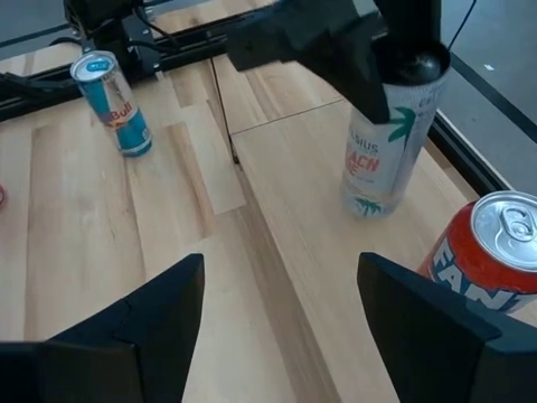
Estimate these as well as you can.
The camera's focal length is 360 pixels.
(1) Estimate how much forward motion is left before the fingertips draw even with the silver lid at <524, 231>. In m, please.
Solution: Roughly 0.096 metres.
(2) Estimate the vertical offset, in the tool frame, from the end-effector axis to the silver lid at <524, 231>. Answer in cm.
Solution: The gripper should go 3.3 centimetres down.
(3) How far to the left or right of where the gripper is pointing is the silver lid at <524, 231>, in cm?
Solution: Best guess: 14.9 centimetres right.
